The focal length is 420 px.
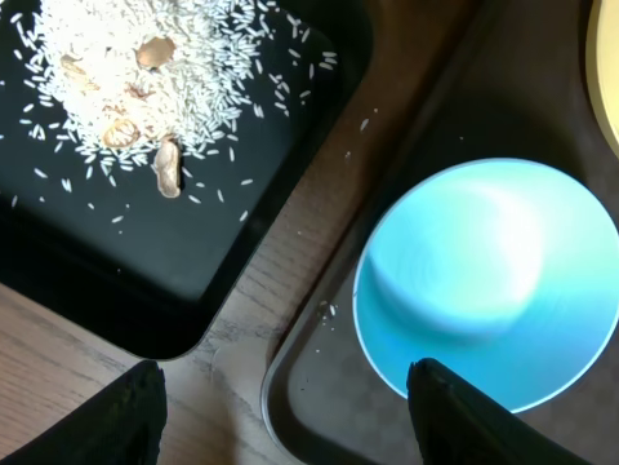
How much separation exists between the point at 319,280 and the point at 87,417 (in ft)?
0.58

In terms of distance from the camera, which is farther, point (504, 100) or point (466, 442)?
point (504, 100)

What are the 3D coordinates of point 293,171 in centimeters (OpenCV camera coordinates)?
(-0.9, -3.2, 22.0)

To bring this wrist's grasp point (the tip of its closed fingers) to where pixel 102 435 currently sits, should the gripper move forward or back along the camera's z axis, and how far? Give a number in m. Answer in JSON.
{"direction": "back", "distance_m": 0.031}

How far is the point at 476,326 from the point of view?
23.9 centimetres

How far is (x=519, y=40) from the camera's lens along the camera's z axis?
0.21 metres

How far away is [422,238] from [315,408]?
118 mm

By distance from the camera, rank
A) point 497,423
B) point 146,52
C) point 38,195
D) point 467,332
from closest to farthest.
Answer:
1. point 497,423
2. point 146,52
3. point 38,195
4. point 467,332

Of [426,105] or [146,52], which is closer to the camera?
[146,52]

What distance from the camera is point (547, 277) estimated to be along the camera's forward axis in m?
0.23

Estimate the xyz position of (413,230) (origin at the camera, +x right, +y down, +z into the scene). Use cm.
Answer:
(5.5, -0.1, 22.6)

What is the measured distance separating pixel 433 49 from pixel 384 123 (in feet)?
0.14

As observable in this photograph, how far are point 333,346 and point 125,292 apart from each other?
12.1 cm

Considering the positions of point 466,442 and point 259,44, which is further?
point 259,44

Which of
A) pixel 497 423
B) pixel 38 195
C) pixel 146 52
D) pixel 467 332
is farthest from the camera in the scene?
pixel 467 332

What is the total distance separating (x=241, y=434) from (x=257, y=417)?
1.5 centimetres

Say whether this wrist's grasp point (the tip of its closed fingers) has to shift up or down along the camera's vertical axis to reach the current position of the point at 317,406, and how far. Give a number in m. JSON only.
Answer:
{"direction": "down", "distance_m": 0.069}

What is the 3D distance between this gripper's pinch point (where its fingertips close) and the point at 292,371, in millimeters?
155

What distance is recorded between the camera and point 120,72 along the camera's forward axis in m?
0.19

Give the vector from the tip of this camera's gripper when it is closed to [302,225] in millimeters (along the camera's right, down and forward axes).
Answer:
(3, -38, 134)

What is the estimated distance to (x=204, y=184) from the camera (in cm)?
21.8

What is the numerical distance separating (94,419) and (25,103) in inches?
7.98

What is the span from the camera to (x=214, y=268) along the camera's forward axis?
0.748ft

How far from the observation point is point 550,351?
21.3 centimetres

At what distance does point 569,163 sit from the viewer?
22.8cm

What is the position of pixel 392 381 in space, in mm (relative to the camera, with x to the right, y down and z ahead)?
(38, 68, 194)

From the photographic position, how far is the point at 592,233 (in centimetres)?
19.5
